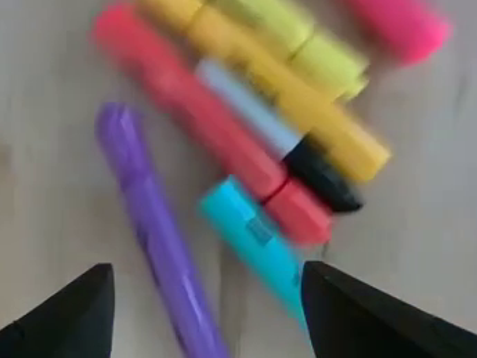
Operator: If the teal marker at x=253, y=246 were stacked directly on top of the purple marker at x=165, y=241, which way would the teal marker at x=253, y=246 have to shift sideways in the image: left or right?
Robot: Left
Operator: If I add a logo on one half, which half makes it overlap the purple marker at x=165, y=241, left or right?
Robot: Left
